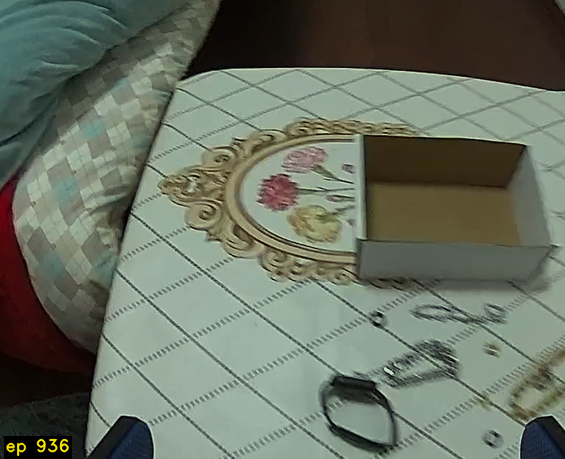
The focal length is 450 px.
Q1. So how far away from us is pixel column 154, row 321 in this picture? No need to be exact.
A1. 409 millimeters

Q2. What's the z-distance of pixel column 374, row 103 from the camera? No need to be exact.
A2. 532 millimeters

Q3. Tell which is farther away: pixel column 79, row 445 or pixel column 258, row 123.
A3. pixel column 258, row 123

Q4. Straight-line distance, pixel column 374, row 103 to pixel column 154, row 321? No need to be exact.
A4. 358 millimeters

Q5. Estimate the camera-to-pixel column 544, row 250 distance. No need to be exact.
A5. 342 millimeters

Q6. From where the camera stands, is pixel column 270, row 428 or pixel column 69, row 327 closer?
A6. pixel column 270, row 428

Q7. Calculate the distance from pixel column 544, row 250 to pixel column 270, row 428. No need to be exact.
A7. 282 millimeters

